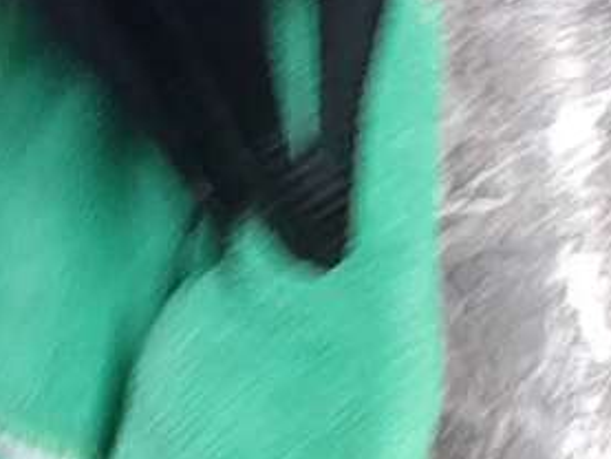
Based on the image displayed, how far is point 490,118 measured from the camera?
20.5 cm

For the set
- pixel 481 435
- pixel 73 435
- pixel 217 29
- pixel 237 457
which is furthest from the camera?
pixel 481 435

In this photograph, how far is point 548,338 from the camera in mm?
190

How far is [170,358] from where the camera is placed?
140mm

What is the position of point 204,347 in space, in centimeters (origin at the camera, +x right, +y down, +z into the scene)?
(-1.9, 2.2, 13.9)

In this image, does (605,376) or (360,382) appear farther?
(605,376)

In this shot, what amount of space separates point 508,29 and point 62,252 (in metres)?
0.139

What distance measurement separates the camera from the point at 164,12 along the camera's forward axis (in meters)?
0.110

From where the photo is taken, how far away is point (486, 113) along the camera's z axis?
205mm

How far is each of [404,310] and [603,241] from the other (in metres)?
0.080

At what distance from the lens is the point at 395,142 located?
16.1cm

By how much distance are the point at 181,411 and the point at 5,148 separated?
0.085 m

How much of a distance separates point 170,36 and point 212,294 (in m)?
0.052

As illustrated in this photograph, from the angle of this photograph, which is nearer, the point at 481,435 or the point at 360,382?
the point at 360,382

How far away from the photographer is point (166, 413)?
0.136 metres

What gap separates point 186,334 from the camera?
14.1 centimetres

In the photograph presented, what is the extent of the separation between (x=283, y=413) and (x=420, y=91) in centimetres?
8.0

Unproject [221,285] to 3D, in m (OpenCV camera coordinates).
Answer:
(-0.016, 0.011, 0.143)

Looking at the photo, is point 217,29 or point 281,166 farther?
point 281,166

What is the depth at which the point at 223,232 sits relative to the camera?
5.61 inches

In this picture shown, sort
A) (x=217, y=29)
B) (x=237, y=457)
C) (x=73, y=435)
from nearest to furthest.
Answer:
1. (x=217, y=29)
2. (x=237, y=457)
3. (x=73, y=435)

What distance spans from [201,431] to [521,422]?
92mm

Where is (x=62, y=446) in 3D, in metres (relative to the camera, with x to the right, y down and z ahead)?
(-0.055, 0.050, 0.163)
